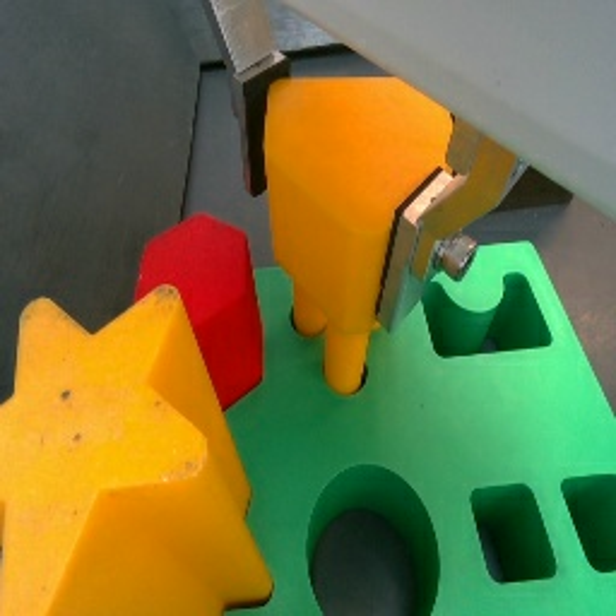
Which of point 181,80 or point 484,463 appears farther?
point 181,80

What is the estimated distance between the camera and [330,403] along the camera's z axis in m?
0.181

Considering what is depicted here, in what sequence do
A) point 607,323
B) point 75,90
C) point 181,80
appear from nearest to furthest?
1. point 607,323
2. point 75,90
3. point 181,80

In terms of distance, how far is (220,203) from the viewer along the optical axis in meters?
0.332

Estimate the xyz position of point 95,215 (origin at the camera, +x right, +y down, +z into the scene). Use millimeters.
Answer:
(-138, -48, 252)

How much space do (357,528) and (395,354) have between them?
0.242 ft

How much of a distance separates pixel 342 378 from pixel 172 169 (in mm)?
233

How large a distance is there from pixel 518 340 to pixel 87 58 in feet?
1.154

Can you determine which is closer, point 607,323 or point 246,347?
point 246,347

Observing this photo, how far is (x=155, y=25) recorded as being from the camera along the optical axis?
390mm

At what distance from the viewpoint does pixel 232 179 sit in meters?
0.347

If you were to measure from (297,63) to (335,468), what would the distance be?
38.4 cm

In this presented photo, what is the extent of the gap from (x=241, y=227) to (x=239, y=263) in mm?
164

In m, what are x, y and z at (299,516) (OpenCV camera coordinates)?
(0.000, 0.065, 0.159)

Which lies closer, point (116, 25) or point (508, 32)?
point (508, 32)

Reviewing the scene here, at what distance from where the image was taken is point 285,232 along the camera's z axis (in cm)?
13.6

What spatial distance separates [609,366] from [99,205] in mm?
347

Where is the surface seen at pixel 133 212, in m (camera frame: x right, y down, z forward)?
(-0.124, -0.054, 0.278)

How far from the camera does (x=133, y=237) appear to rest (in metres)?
0.269

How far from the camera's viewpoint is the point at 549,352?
18.4 centimetres

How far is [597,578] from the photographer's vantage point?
0.471 feet

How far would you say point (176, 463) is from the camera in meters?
0.069

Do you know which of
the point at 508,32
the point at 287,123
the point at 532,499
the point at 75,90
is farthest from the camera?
the point at 75,90
